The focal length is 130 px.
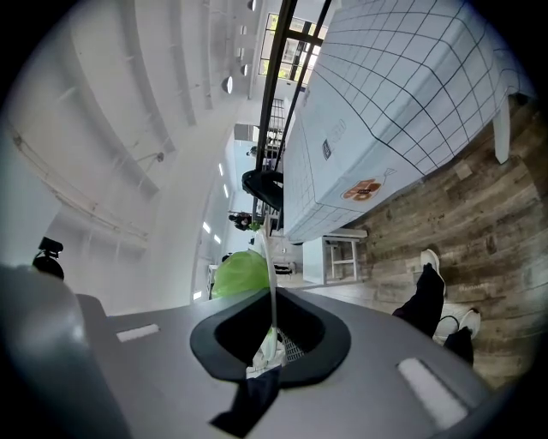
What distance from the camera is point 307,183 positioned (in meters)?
0.561

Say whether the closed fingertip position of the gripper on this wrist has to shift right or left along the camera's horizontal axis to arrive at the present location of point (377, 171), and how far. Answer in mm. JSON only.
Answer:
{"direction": "right", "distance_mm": 287}

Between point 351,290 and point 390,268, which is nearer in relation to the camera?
point 390,268

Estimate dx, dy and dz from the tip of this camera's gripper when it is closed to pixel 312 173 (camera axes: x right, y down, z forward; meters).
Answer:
(0.172, -0.262, 0.408)

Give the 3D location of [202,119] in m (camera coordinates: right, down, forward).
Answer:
(-2.512, -3.652, 3.517)

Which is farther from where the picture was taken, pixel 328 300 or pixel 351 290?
pixel 351 290

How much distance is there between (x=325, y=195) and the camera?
41.9 centimetres

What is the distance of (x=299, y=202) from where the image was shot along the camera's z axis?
2.159 feet

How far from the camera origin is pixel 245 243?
518.7cm

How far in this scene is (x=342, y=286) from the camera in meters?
1.215

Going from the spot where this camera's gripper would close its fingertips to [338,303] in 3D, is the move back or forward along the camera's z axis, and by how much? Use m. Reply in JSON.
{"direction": "back", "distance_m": 0.037}

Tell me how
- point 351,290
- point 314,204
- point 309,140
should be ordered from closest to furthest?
point 314,204
point 309,140
point 351,290

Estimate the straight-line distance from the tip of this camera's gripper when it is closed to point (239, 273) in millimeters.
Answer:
27

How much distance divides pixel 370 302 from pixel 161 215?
3.950 m

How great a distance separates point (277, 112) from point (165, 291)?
6.871 meters

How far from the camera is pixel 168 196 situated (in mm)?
2688

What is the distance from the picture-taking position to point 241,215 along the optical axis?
352.2 centimetres

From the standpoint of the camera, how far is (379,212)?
0.878 metres

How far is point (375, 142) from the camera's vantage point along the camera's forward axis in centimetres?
21.4

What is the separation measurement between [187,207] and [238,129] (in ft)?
12.415

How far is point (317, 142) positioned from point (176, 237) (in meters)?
3.230

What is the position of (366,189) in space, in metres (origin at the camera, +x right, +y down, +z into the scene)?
(0.303, -0.109, 0.364)

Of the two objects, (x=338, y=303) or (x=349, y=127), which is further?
(x=349, y=127)

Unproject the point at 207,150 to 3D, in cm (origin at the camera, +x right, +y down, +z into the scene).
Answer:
(-198.0, -217.8, 334.5)

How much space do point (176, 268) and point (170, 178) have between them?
2.295 m

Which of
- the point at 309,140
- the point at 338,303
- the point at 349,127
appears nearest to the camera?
the point at 338,303

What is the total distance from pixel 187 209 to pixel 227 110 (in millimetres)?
4240
